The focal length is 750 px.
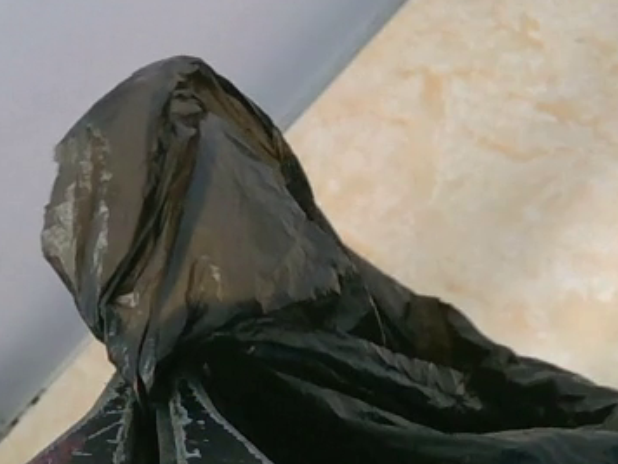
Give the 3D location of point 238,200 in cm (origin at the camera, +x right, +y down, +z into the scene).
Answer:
(-1.4, -0.6, 14.2)

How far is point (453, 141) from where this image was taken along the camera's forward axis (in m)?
0.690

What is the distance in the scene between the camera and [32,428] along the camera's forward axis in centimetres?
67.7

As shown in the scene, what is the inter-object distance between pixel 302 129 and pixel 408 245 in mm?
182

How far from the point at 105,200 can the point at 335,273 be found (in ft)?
0.168

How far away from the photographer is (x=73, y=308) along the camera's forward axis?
74.2 centimetres

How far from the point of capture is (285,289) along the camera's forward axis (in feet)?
0.462

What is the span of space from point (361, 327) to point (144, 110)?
2.49 inches

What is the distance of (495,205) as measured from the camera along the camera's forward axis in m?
0.640

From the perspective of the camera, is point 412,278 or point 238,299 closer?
point 238,299

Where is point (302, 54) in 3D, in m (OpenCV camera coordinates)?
(-0.010, -0.186, 0.810)

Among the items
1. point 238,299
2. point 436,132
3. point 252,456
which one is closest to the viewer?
point 252,456

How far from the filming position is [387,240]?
0.656 m

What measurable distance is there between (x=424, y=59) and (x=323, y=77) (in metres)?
0.108

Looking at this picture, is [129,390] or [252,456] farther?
[129,390]

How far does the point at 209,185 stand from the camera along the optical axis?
14.0cm

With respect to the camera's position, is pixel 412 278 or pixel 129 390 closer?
pixel 129 390

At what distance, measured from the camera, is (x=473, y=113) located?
2.288 ft

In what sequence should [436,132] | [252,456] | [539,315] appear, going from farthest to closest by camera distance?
[436,132]
[539,315]
[252,456]

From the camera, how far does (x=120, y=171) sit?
131 mm

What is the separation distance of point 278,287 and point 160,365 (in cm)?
2.9

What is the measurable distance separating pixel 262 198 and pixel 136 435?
0.064 meters

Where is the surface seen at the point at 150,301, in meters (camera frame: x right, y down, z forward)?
(-0.026, 0.011, 0.121)
